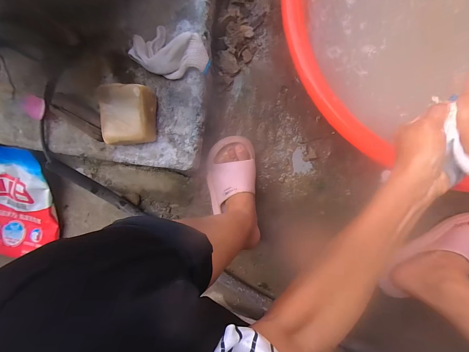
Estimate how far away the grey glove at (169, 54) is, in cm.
42.9
